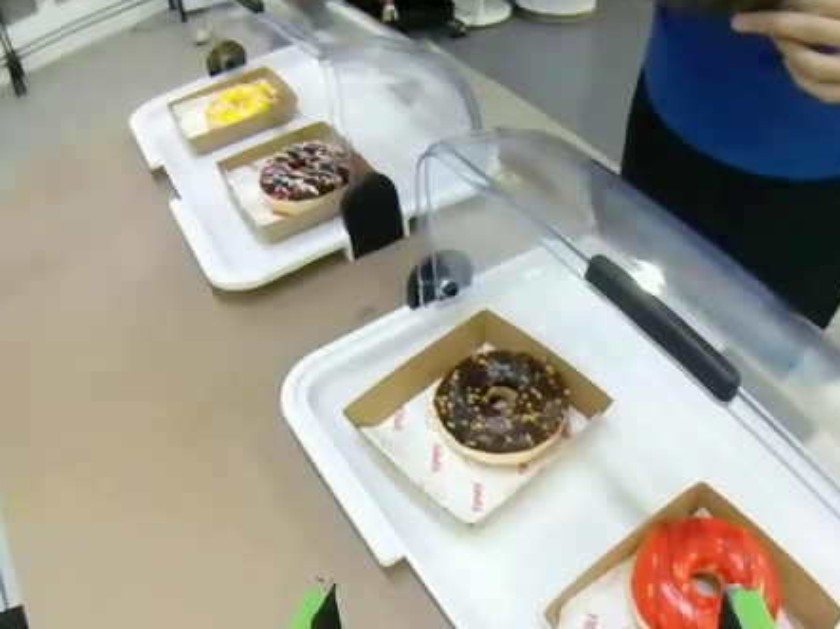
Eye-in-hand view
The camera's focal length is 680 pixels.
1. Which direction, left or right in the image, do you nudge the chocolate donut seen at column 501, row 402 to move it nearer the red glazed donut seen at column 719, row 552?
right
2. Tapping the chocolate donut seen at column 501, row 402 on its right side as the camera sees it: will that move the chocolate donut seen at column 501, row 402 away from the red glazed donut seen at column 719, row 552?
yes
